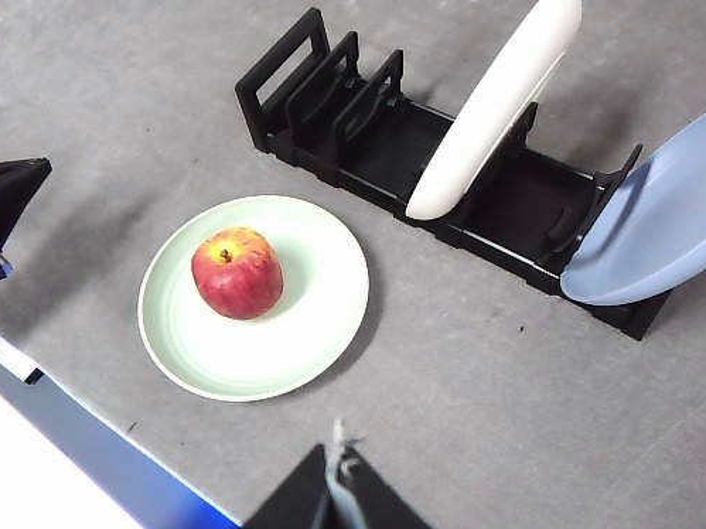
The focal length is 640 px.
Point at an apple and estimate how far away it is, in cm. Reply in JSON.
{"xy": [236, 273], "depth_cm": 49.5}
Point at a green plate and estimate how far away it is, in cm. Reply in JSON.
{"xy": [309, 304], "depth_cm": 55.0}
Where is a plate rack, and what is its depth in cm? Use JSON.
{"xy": [353, 119], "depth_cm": 57.7}
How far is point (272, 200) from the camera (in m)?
0.584
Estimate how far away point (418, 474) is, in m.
0.482
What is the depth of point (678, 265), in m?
0.382
